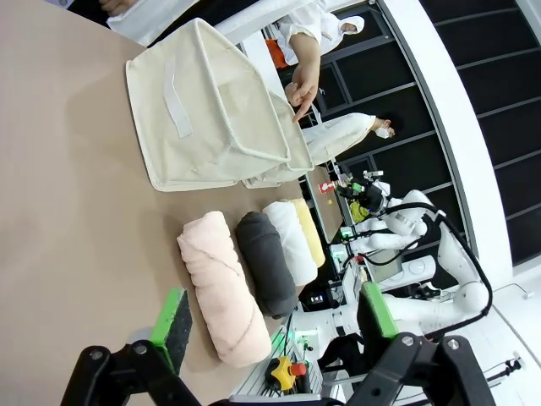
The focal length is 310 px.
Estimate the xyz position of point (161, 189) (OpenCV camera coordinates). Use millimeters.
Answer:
(-151, -26, 409)

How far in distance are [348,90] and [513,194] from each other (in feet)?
9.86

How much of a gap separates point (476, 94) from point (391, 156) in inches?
65.74

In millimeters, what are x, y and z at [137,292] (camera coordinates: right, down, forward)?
(-148, 95, 314)

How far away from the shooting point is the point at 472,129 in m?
3.62

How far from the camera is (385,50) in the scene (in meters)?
4.09

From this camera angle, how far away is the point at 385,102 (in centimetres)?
424.4

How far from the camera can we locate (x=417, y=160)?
4176mm

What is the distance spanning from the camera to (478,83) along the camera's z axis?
3.50 meters

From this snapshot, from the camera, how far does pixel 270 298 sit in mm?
554

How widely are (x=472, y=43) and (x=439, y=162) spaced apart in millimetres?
2006

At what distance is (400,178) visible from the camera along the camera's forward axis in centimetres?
430.3

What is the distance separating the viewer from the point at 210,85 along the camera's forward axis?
1.166 ft

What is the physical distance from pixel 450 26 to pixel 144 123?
16.524ft

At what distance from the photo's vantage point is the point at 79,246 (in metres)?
0.26

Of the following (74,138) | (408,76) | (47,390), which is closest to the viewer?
(47,390)

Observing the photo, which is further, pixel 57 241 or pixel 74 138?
pixel 74 138

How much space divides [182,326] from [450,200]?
4.79m

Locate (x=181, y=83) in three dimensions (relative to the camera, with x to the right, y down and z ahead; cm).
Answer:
(-11.6, -16.4, 37.1)

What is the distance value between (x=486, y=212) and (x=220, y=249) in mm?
4551

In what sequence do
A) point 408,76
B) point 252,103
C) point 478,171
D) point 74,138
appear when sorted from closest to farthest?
point 74,138 → point 252,103 → point 478,171 → point 408,76

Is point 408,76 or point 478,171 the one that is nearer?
point 478,171
